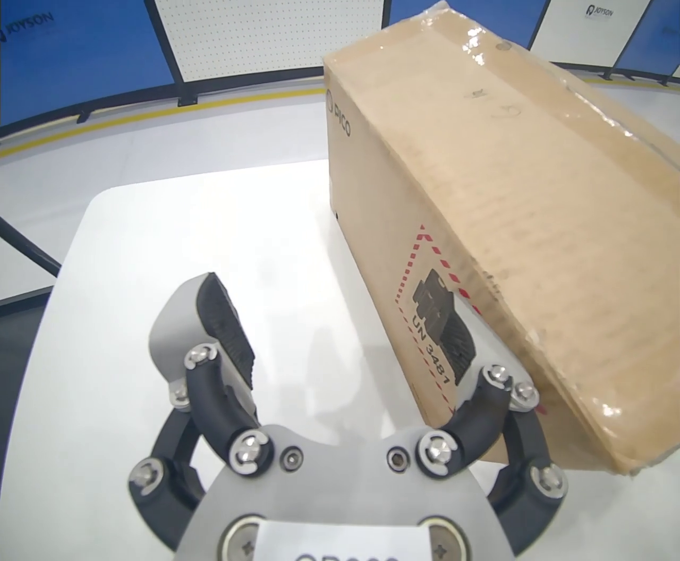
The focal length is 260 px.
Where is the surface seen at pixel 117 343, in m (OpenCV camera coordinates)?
(-0.227, 0.061, 0.239)

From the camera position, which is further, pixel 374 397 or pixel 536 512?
pixel 374 397

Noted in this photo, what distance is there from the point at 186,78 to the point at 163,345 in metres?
2.359

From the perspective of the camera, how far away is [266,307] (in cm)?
26.3

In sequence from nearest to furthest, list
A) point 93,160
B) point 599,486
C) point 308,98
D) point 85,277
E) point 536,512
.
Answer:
point 536,512, point 599,486, point 85,277, point 93,160, point 308,98

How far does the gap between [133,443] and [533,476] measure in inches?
10.69

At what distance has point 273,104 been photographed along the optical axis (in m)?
1.753

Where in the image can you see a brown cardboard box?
(494,212)

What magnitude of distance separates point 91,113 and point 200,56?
87.6 cm

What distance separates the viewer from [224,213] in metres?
0.335

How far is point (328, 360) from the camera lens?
0.236 m

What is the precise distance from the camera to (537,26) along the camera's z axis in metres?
2.006

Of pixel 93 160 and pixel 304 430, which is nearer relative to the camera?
pixel 304 430

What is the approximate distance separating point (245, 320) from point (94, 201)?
311 millimetres

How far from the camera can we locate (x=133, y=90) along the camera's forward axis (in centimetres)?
157.4

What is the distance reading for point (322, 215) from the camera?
0.334 meters

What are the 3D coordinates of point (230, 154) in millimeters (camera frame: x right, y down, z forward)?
(-675, -739, 1439)

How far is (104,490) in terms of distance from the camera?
0.571ft
